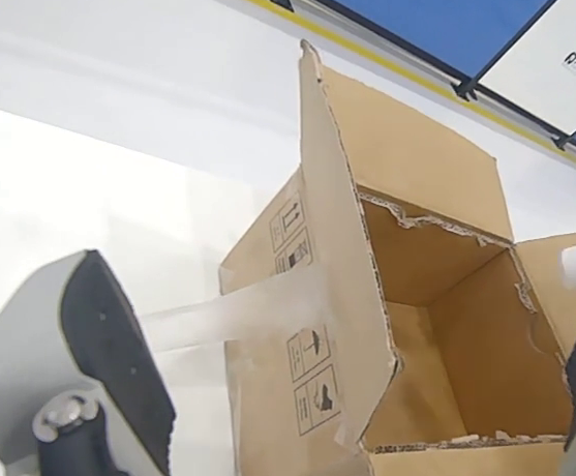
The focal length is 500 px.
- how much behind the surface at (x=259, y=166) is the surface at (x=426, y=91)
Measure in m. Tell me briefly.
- It's 1.07 m deeper.
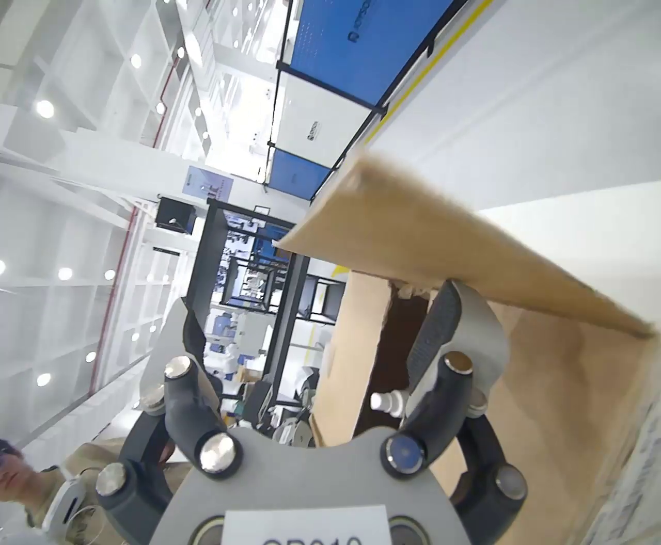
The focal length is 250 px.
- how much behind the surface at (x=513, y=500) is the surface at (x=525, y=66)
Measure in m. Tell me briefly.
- It's 1.01 m deeper.
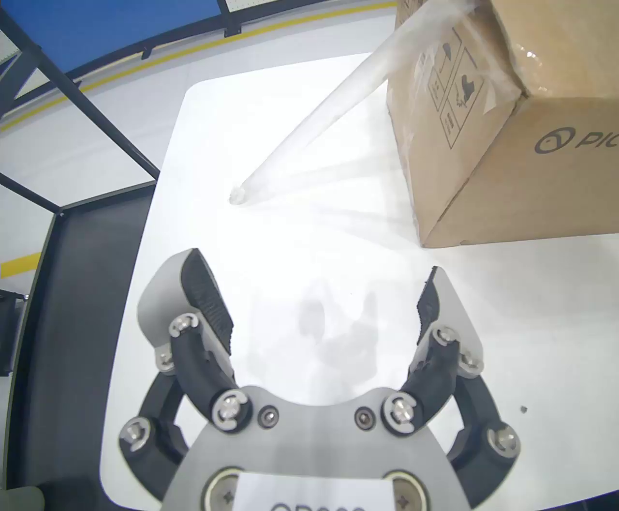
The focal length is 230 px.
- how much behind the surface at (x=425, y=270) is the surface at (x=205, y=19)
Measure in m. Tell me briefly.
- It's 1.42 m deeper.
